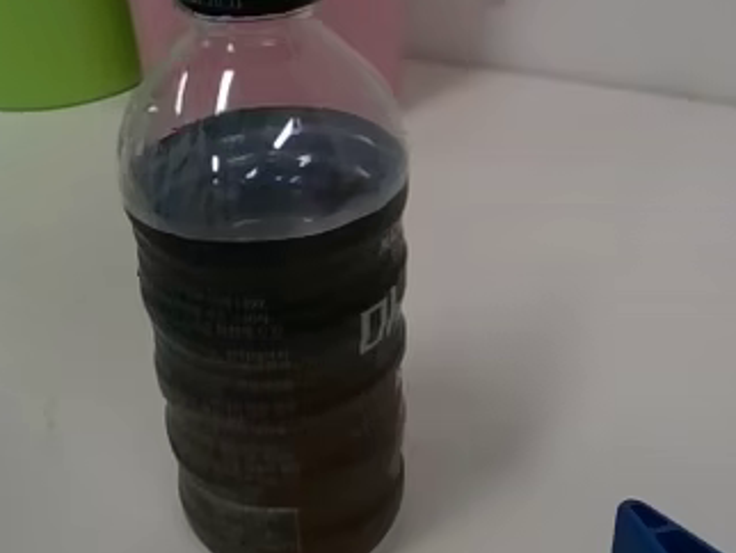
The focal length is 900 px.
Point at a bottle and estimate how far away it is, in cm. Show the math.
Position in the image: (268, 257)
Opposite edges: (133, 229), (403, 229)
Apparent span = 403 - 133 = 270 px
Actual span: about 6.2 cm
Distance = focal length * actual span / apparent span = 900 * 6.2 / 270 = 20.7 cm
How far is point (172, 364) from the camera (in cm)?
22.3
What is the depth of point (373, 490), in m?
0.250
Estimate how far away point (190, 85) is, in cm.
19.0
